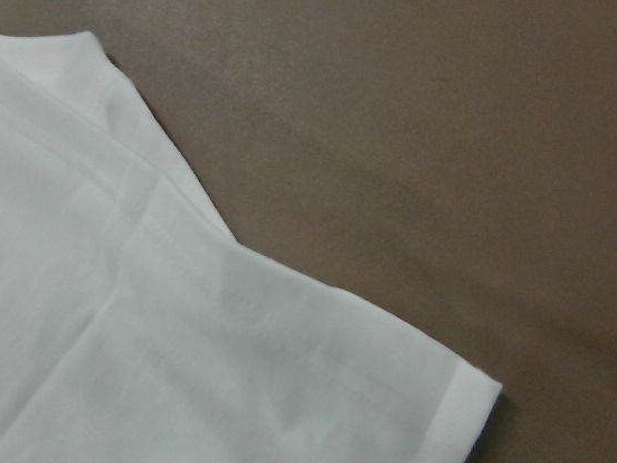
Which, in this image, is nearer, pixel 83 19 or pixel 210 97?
pixel 210 97

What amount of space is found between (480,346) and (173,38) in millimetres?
161

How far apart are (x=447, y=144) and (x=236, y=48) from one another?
8.9 centimetres

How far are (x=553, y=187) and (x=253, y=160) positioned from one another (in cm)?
10.1

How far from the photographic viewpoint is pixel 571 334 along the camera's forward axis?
0.505 feet

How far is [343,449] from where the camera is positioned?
0.161 metres

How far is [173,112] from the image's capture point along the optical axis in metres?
0.199

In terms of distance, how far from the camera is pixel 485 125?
0.562 ft

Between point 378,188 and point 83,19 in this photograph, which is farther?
point 83,19

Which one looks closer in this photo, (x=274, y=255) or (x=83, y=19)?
(x=274, y=255)

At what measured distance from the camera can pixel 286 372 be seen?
0.169 metres

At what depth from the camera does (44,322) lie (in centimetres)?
19.1

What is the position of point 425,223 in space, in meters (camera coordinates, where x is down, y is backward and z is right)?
(-0.003, -0.170, 0.038)

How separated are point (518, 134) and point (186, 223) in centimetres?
11.7

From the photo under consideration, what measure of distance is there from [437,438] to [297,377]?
0.046 meters

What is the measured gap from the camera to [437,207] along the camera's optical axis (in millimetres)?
170

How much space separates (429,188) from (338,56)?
6.0 cm

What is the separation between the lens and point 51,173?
0.197 metres

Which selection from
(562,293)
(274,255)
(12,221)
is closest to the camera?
(562,293)

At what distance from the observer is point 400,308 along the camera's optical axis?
6.56 inches

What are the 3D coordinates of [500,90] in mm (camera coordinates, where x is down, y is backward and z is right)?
(-47, -173, 64)

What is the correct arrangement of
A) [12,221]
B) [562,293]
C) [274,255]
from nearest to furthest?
1. [562,293]
2. [274,255]
3. [12,221]

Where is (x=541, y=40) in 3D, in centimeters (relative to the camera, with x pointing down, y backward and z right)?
(-6.4, -17.3, 7.8)
